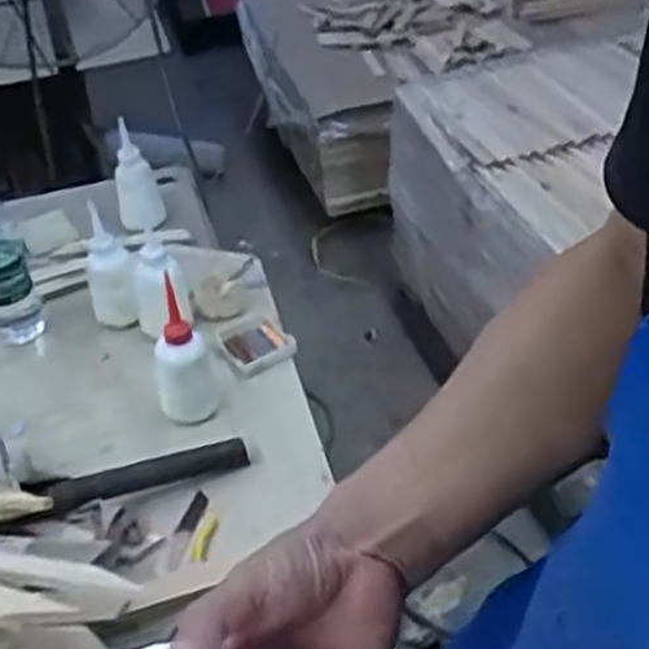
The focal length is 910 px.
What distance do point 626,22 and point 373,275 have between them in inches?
32.72

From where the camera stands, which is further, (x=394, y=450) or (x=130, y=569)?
(x=130, y=569)

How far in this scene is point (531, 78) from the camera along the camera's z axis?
6.030ft

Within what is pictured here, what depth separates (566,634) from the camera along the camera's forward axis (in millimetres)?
346

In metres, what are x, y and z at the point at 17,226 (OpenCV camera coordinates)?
(-0.416, -0.133, 1.216)

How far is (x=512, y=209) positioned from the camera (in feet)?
4.764

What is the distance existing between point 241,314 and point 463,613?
0.457 m

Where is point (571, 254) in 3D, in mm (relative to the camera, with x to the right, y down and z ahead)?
(138, -39, 508)

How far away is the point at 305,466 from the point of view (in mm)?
926

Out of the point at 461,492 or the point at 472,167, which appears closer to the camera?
the point at 461,492

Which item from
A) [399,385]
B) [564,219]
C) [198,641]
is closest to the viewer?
[198,641]

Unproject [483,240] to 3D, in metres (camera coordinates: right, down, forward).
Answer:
(0.278, -0.148, 1.587)

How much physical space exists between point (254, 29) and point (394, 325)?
93.5 centimetres

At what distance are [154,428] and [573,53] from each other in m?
1.398

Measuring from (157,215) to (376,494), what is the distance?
100.0 cm

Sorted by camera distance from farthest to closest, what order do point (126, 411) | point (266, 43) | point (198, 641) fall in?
point (266, 43) > point (126, 411) > point (198, 641)

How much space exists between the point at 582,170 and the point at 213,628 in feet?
4.194

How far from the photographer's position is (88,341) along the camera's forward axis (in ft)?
3.572

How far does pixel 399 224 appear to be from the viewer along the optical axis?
2.015 metres

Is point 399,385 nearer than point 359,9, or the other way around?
point 399,385

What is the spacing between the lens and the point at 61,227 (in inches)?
49.60

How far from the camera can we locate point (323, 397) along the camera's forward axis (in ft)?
6.523

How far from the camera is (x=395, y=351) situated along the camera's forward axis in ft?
6.720
